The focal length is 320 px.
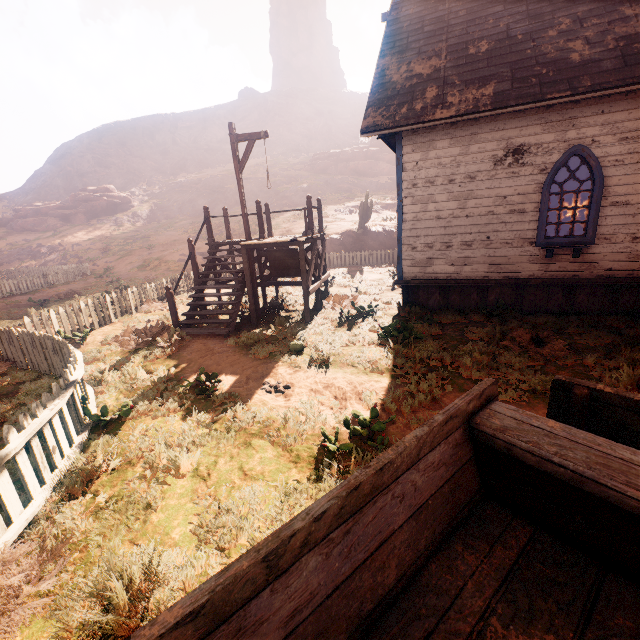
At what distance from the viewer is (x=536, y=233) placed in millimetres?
8039

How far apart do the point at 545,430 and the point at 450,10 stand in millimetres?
13384

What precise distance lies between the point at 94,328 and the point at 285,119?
6880cm

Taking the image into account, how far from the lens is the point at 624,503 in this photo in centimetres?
148

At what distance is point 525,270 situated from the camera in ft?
27.4

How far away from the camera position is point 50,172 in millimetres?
54562

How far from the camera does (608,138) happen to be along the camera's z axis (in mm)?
7066

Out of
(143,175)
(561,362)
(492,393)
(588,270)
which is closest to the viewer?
(492,393)

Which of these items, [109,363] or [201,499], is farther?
[109,363]

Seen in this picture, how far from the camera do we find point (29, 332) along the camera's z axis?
23.0 feet

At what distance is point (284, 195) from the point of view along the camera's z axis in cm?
4175

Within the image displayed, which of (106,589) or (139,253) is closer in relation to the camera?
(106,589)

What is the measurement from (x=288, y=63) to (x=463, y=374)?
3700 inches

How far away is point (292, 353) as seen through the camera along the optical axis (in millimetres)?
7227

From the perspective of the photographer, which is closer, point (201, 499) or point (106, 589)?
point (106, 589)

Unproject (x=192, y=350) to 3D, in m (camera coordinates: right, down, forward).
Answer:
(-3.10, 0.74, 7.79)

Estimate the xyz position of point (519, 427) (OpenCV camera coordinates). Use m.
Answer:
(1.19, 0.64, 1.90)

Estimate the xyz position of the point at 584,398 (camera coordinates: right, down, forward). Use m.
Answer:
(1.87, 0.55, 2.26)

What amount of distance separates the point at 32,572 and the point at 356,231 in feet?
74.8

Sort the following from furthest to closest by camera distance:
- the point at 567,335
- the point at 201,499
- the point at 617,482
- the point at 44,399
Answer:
the point at 567,335 > the point at 44,399 > the point at 201,499 > the point at 617,482

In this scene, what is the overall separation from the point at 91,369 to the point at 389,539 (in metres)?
7.91

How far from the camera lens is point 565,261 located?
7992 mm

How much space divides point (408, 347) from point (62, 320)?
9.89m
